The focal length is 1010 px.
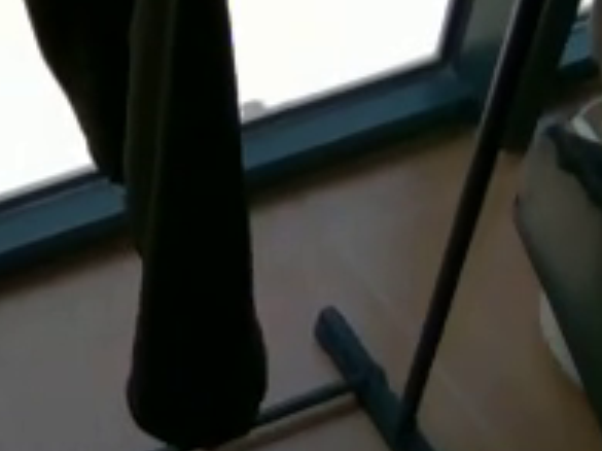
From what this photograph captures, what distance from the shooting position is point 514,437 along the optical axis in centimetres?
141.6

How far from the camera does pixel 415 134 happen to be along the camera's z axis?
1769 mm

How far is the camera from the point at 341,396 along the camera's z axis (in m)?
1.411

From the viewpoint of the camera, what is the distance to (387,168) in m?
1.723

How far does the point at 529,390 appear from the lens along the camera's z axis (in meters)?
1.470

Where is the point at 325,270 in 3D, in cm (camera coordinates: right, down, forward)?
(2.9, 6.8, 156.1)

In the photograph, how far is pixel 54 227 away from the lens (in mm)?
1472

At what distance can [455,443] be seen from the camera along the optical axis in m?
1.394

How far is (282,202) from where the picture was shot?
164.2 cm

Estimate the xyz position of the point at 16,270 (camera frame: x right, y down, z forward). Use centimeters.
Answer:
(-42.4, 6.8, 145.9)

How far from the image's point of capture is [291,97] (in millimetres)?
1715
